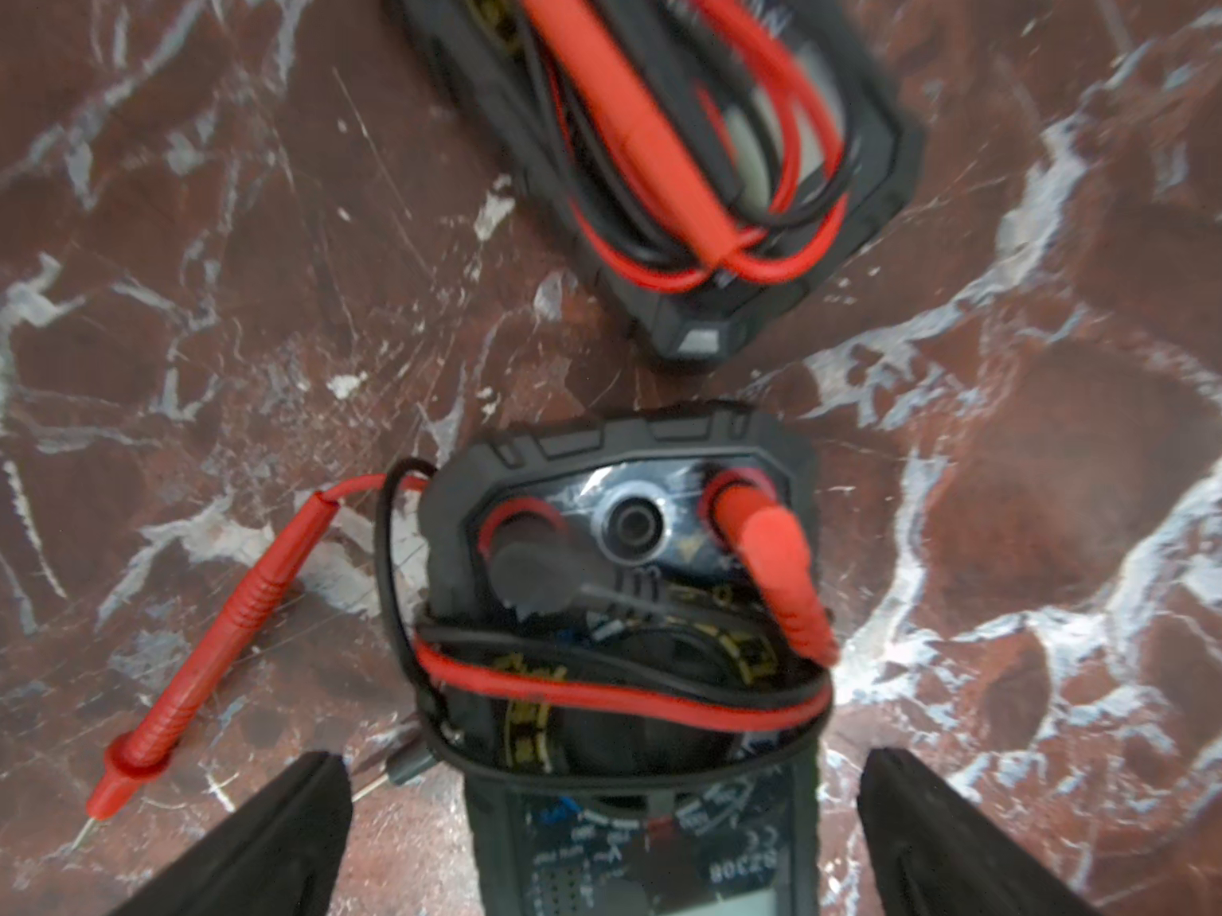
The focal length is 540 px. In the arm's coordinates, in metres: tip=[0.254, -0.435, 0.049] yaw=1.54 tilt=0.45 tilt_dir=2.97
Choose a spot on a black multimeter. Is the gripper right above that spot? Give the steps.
Black multimeter: at (662, 853)
Spot straight below the gripper: (603, 777)
Gap right in the picture ≈ 0.010 m
Gap up in the picture ≈ -0.014 m
Picture right, in the arm's axes = (cos(yaw), sin(yaw)) = (cos(1.54), sin(1.54)) = (0.031, 1.000)
Picture up, in the arm's axes = (-sin(yaw), cos(yaw)) = (-1.000, 0.031)
Move = gap right · picture right + gap up · picture up = 0.010 · (0.031, 1.000) + (-0.014) · (-1.000, 0.031) = (0.014, 0.010) m
New position = tip + move = (0.254, -0.435) + (0.014, 0.010) = (0.268, -0.425) m
Length of the move = √(0.014² + 0.010²) = 0.017 m
Lined up (within 0.02 m)? 0.017 < 0.02, so yes
